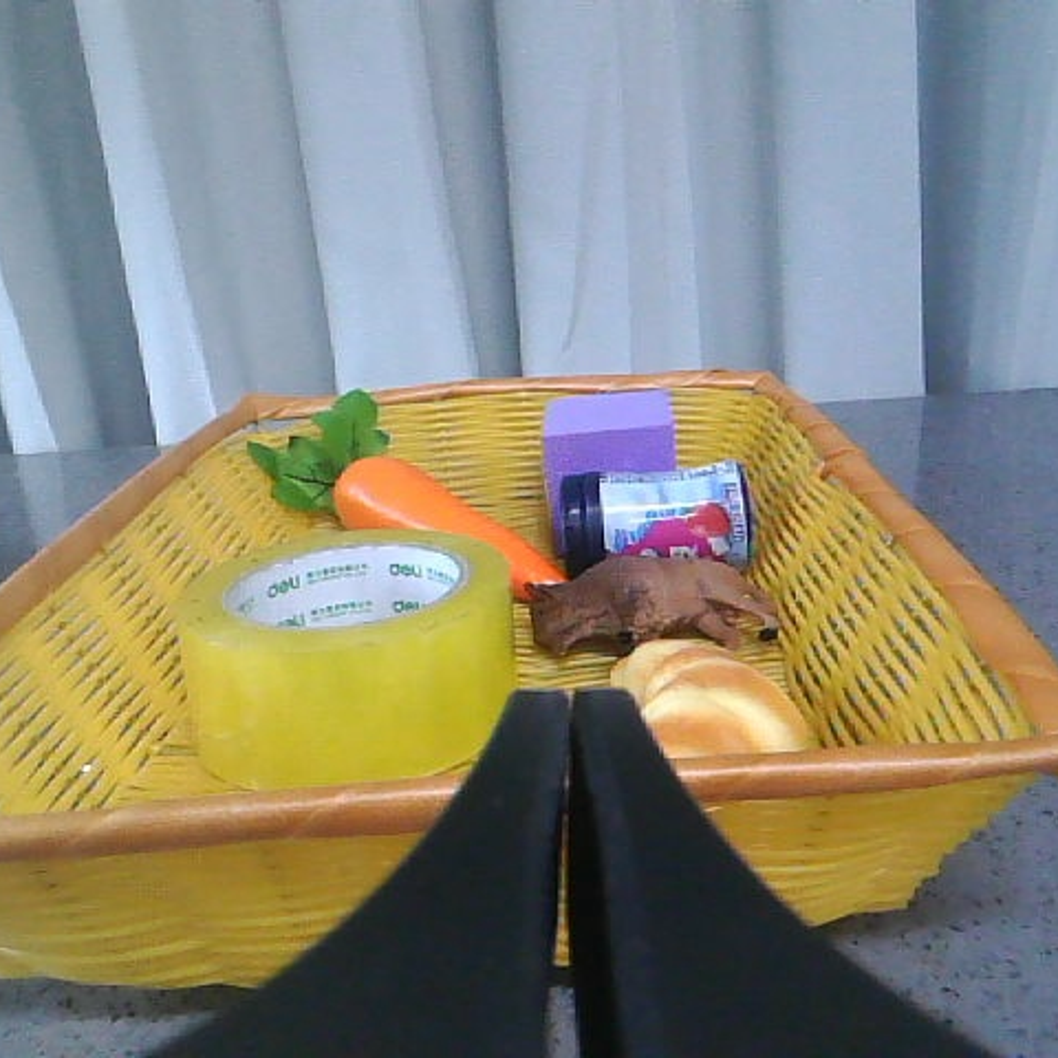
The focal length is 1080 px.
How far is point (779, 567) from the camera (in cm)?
43.5
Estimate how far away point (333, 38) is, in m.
0.648
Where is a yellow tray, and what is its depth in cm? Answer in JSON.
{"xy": [54, 827], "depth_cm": 20.6}
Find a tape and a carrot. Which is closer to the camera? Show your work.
Tape: at (347, 655), depth ≈ 31.3 cm
Carrot: at (338, 472), depth ≈ 53.1 cm
Comparison: 31.3 < 53.1
Closer to the camera: tape
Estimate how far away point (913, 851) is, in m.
0.243
